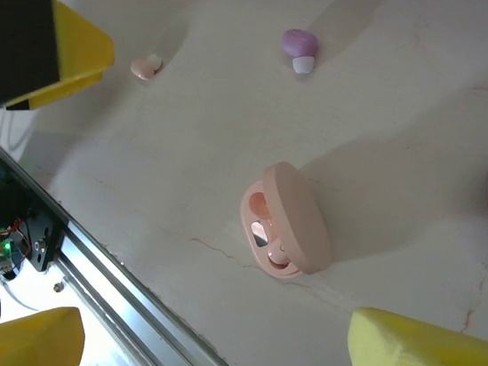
Lining my fingers up with the pink oval clamshell charging case at (279, 206) takes a sideways move of 0.030 m to the right.
To center on the pink earbud at (277, 259), the arm must translate right.
